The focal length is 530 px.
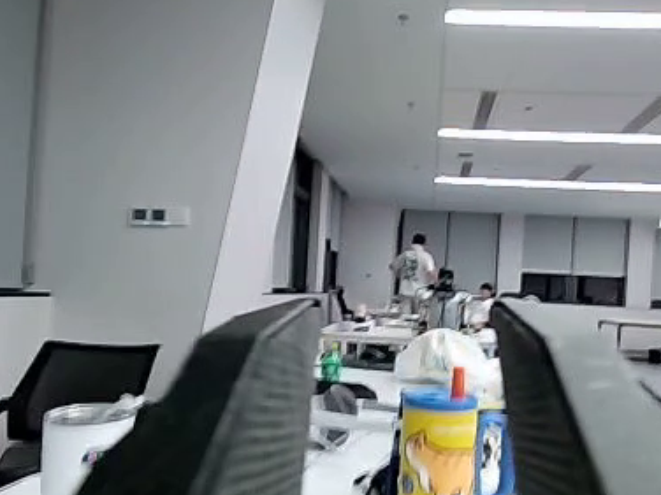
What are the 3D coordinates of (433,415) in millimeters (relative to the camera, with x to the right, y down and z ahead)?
(106, 174, 534)

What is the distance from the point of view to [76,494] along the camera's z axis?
0.207 feet

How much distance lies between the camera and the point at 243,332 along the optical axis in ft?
0.258

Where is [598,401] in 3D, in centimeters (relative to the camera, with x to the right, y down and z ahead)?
(3.0, 1.7, 5.5)

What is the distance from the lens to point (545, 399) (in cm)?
6.2

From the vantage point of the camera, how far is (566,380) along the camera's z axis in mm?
59

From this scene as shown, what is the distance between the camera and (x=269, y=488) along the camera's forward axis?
75 mm

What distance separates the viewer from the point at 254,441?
7.1 cm

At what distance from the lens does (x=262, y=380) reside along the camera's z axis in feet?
0.247

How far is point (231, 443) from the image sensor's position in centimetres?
6.6

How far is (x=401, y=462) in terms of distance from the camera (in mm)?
560

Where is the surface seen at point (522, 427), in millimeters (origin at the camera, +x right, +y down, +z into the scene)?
(27, 25, 70)

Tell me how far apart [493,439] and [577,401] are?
0.605 metres
